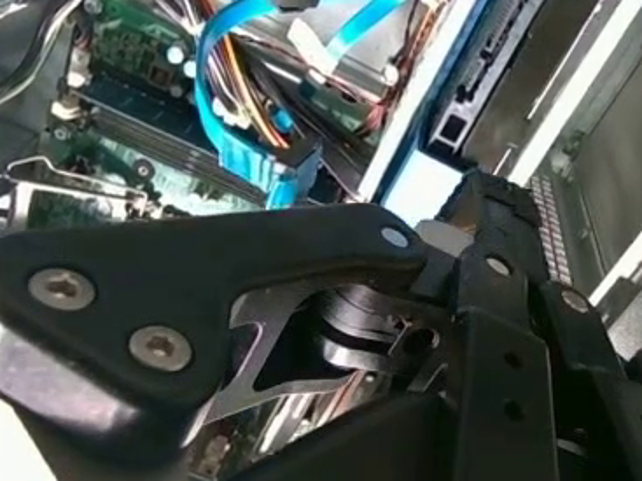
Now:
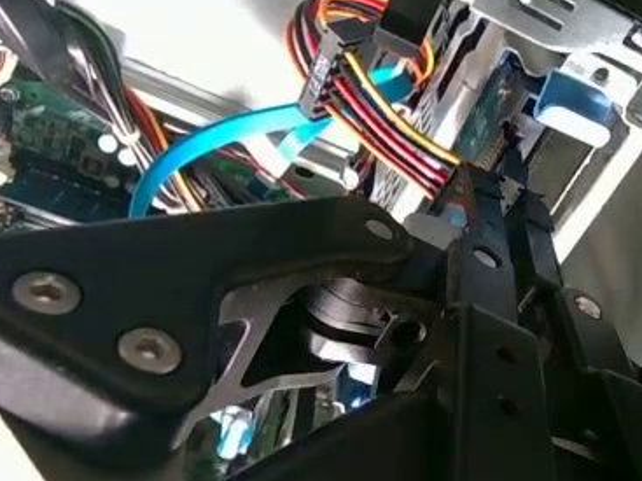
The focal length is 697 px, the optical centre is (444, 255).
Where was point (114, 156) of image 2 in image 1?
[180, 67]
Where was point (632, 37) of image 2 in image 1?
out of view
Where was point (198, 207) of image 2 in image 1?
[252, 101]
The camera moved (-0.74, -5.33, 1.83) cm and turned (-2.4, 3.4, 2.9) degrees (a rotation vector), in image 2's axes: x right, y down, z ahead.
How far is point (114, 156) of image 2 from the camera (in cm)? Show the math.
Match in image 1: (180, 67)
Lens distortion: small
Corrected for the turn = (180, 67) rotated by (2.4, -3.4, -2.9) degrees = (118, 45)
Disparity in y = 45 - 156 = -111 px
Pixels from centre = 45 - 255 = -210 px
Depth = (focal length * move down - pixels from centre * move ahead) / disparity = (697 * (-5.33) - (-210) * 1.83) / (-111) = (-3715.01 - (-384.3)) / (-111) = -3330.71 / (-111) = 30.0 cm
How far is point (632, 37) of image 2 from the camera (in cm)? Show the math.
Match in image 1: out of view, so can't triangulate
Depth by eye ~ 13.3 cm
